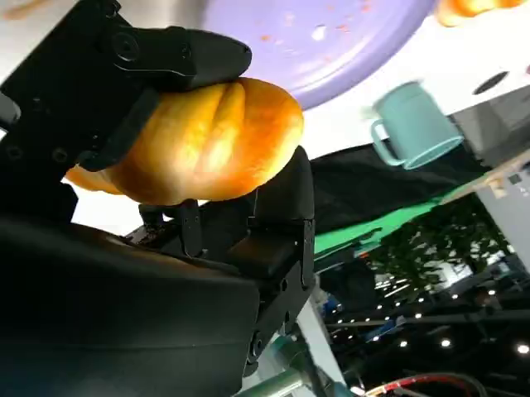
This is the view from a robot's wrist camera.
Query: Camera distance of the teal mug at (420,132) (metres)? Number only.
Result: 0.403
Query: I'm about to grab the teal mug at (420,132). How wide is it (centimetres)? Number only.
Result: 9.2
